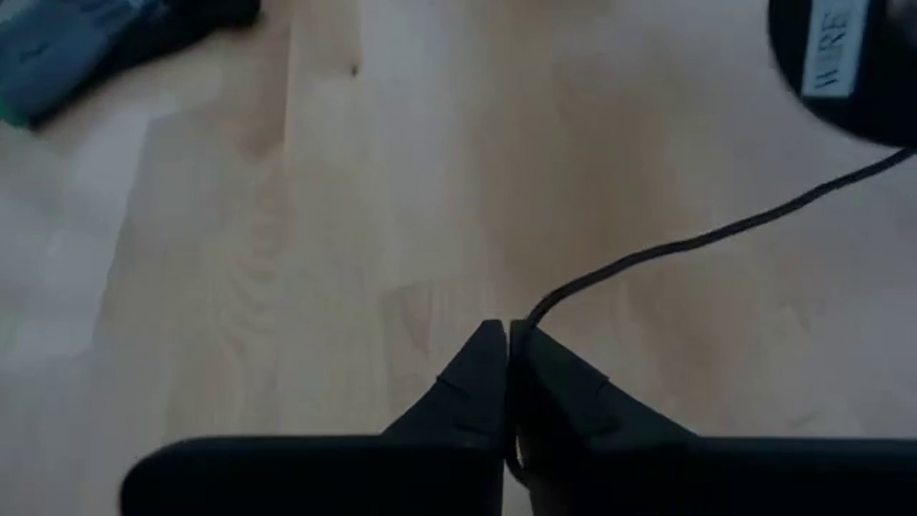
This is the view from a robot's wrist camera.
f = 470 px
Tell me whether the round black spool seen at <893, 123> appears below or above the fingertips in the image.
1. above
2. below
1
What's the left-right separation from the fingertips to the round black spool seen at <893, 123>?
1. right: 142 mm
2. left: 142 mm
1
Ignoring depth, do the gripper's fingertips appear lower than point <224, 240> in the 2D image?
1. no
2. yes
2
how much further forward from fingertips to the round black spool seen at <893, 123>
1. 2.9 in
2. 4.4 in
1
